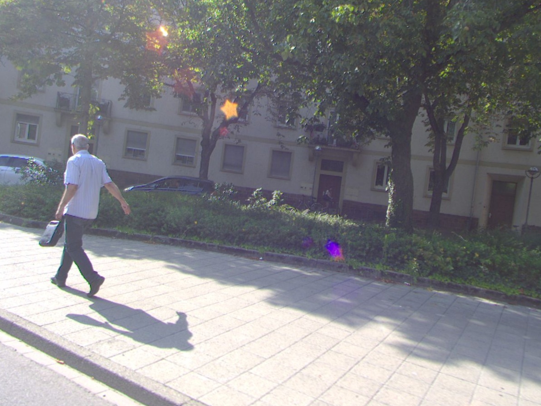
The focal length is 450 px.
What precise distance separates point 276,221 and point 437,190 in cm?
1583

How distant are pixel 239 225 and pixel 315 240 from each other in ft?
5.01

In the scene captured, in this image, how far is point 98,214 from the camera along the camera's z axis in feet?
16.2

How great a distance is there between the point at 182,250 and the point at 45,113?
22.2m

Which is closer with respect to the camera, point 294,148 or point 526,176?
point 526,176

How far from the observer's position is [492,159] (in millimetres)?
24868

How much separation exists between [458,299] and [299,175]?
21.3 metres

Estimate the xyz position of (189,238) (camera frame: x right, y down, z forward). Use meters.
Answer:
(-1.49, 0.62, 8.27)

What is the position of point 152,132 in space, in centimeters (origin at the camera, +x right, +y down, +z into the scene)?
(-730, -418, 2738)

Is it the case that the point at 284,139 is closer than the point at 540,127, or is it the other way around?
the point at 540,127

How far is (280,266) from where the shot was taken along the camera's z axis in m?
7.55

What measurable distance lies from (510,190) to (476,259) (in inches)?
795

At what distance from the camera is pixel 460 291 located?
22.9ft

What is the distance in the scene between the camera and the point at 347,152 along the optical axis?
27067 millimetres

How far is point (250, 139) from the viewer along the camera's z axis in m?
27.8

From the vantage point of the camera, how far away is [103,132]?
26.8 meters

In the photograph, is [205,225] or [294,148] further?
[294,148]

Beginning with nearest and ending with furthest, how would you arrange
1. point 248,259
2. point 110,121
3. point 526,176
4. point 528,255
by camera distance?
1. point 248,259
2. point 528,255
3. point 526,176
4. point 110,121

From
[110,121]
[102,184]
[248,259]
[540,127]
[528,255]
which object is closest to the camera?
[102,184]

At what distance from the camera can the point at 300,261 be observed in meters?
7.71

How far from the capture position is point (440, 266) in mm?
7257

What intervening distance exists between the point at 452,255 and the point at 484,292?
76 cm

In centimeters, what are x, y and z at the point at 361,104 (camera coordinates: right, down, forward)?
(248, -259, 1226)
